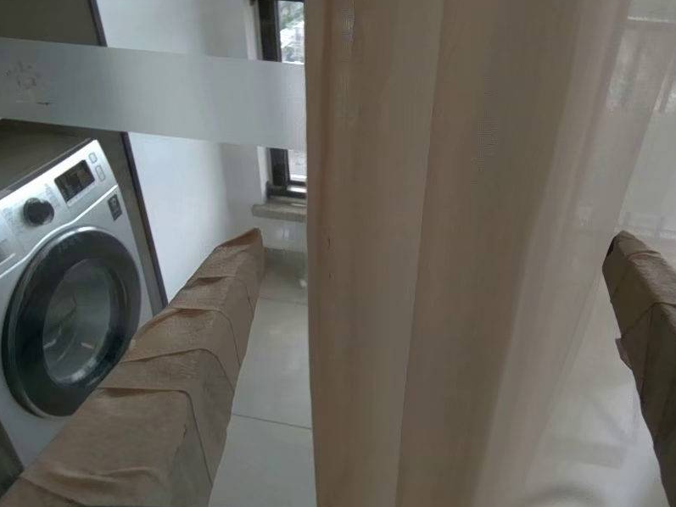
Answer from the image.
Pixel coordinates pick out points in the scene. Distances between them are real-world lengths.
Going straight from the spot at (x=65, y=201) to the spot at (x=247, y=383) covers 0.81 metres.
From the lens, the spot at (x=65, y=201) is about 1.38 metres away.
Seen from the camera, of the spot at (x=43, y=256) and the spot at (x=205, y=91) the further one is the spot at (x=43, y=256).
